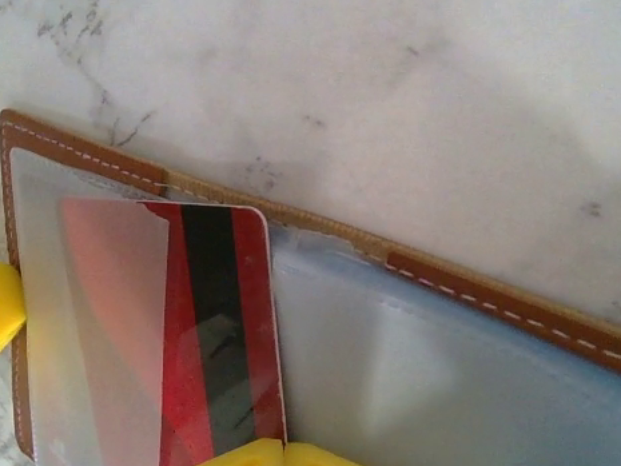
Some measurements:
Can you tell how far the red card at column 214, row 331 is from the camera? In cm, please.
9cm.
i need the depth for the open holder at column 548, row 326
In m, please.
0.07m.
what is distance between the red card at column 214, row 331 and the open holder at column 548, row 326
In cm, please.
5cm.
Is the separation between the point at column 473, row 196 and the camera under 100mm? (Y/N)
Y.
